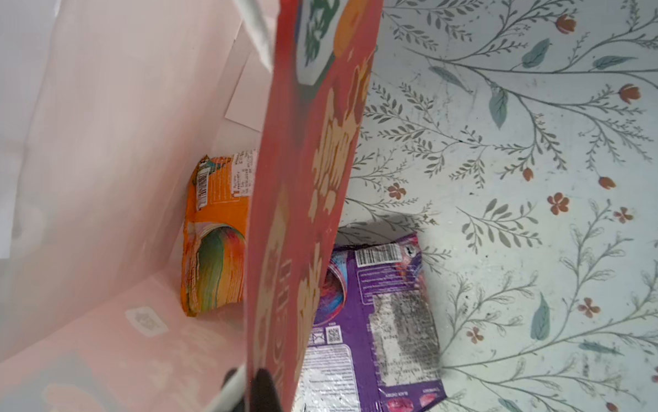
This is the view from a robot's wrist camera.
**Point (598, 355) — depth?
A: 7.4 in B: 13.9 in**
B

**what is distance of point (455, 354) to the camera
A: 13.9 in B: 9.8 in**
A

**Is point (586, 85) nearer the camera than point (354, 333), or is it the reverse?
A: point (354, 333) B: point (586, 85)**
A

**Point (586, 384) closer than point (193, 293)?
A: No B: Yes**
A

